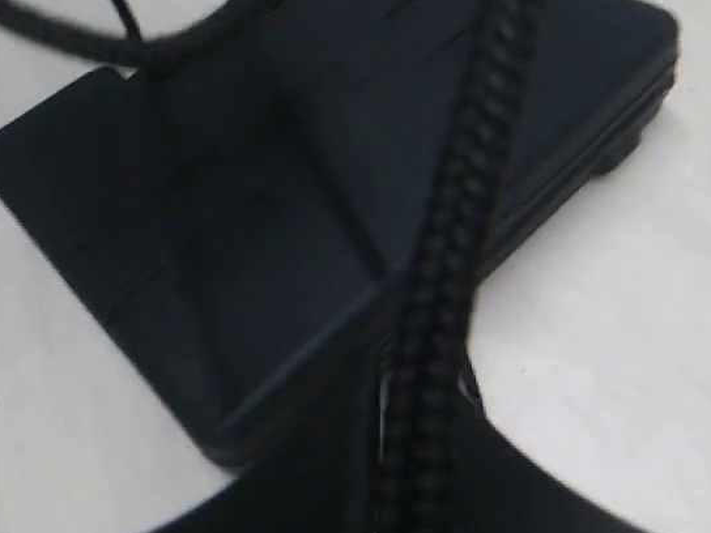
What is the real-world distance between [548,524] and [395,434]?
0.024 metres

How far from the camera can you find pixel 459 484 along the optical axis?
7.2 centimetres

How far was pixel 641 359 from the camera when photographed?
25.9 cm

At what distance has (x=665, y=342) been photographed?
0.855ft

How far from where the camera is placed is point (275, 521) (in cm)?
6.3

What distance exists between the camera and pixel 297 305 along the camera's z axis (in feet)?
0.764

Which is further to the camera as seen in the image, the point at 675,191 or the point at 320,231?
the point at 675,191

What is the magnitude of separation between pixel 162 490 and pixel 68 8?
14.92 inches

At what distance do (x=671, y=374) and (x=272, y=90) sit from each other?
0.208m

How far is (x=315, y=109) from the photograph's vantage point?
283 millimetres

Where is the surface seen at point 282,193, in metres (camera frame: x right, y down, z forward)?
(-0.029, -0.029, 0.260)

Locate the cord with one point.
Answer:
(488,114)

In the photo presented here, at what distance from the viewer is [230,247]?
0.825 ft

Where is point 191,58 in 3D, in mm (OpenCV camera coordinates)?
(-82, -104, 321)

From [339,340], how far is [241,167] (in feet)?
0.307

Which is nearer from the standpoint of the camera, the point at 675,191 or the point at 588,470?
the point at 588,470

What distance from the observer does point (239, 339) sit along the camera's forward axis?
230 millimetres
